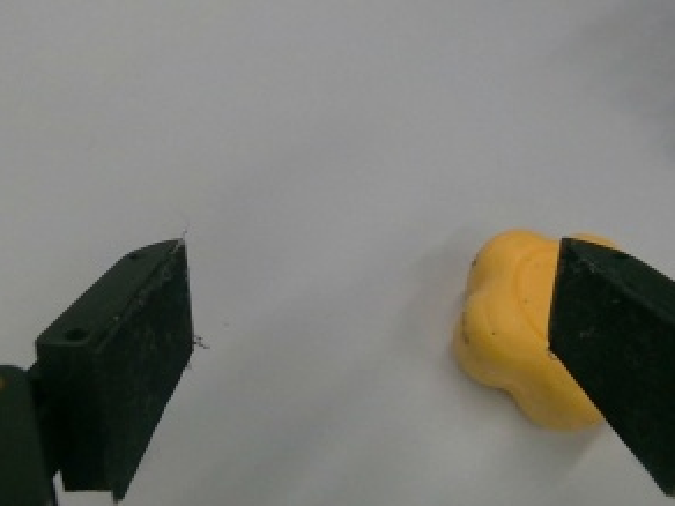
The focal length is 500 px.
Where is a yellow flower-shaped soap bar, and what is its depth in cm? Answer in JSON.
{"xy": [505, 356], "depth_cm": 14.8}
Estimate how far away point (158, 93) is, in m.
0.249
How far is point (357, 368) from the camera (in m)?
0.173
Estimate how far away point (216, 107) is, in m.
0.245
